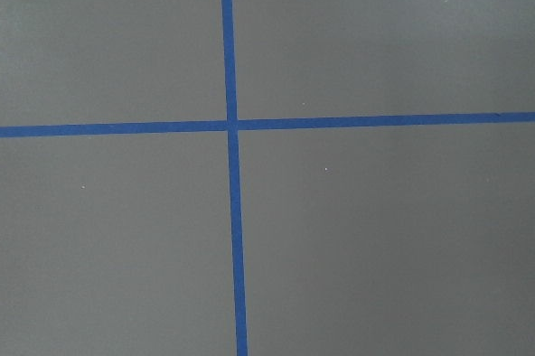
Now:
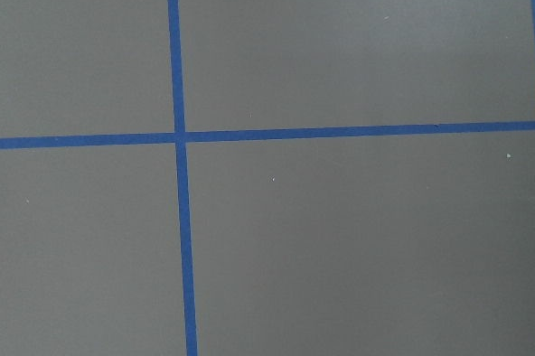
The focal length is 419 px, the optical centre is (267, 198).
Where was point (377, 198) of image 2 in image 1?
[433, 189]
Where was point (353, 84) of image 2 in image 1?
[410, 70]
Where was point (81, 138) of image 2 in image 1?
[136, 126]
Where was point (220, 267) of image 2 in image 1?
[271, 256]
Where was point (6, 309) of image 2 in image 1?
[63, 292]
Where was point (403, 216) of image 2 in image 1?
[461, 209]
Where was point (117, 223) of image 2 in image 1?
[170, 210]
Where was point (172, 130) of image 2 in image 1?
[224, 118]
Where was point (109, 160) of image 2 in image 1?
[162, 147]
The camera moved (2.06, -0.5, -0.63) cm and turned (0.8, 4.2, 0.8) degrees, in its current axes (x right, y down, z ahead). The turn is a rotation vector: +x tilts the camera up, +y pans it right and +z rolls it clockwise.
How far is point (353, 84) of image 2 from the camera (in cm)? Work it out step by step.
Same point in image 1: (410, 70)
Lens distortion: small
Without the rotation = (410, 70) rotated by (-0.8, -4.2, -0.8) degrees = (374, 77)
Shift in x = 374 − 353 = 21 px
Pixels from centre = 374 − 267 = 107 px
Depth = (focal length × move right − pixels from centre × move ahead) / shift = (419 × 2.06 − 107 × (-0.63)) / 21 = (863.14 − (-67.41)) / 21 = 930.55 / 21 = 44.3 cm
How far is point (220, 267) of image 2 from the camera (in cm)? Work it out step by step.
Same point in image 1: (271, 256)
Lens distortion: small
Without the rotation = (271, 256) rotated by (-0.8, -4.2, -0.8) degrees = (241, 262)
Shift in x = 241 − 220 = 21 px
Pixels from centre = 241 − 267 = -26 px
Depth = (focal length × move right − pixels from centre × move ahead) / shift = (419 × 2.06 − (-26) × (-0.63)) / 21 = (863.14 − 16.38) / 21 = 846.76 / 21 = 40.3 cm
